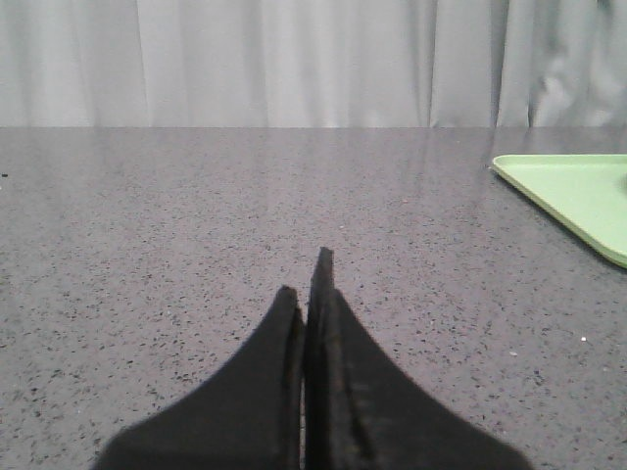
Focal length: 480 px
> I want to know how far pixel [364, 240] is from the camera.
About 0.378 m
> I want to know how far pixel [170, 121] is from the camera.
About 0.747 m
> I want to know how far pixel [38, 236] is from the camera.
About 0.381 m
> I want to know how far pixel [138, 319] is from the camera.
About 0.277 m
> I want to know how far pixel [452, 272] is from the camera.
About 0.332 m
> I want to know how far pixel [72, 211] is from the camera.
About 0.431 m
